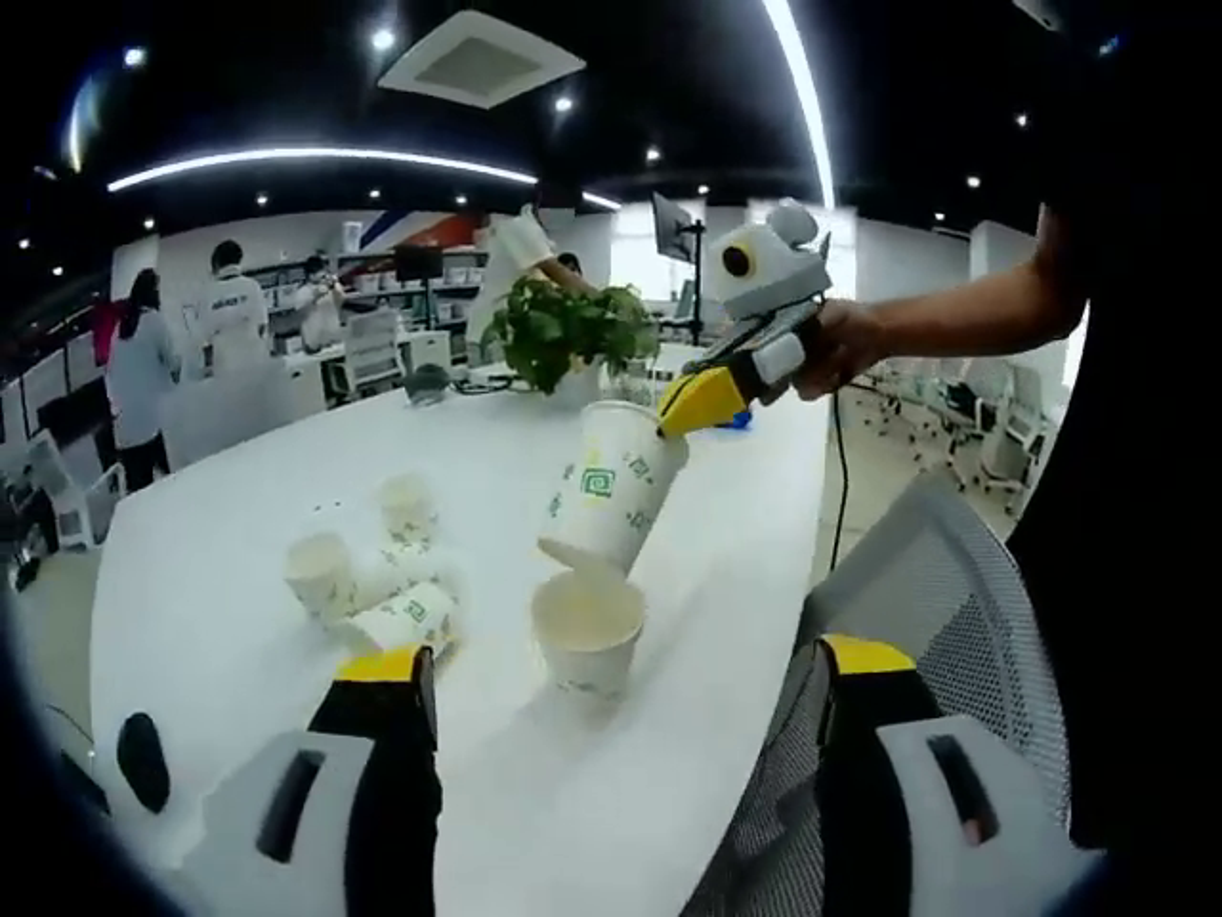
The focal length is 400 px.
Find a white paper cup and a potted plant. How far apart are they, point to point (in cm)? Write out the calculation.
White paper cup: pixel (587, 619), depth ≈ 24.9 cm
Potted plant: pixel (558, 333), depth ≈ 78.1 cm
Difference across the image ≈ 36.9 cm
Depth difference = 78.1 - 24.9 = 53.2 cm
Straight-line distance = sqrt(difference across the image^2 + depth difference^2) = sqrt(36.9^2 + 53.2^2) = 64.7 cm
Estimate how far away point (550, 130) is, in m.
3.167
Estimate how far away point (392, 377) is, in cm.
285.6
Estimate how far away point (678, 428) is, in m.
0.216
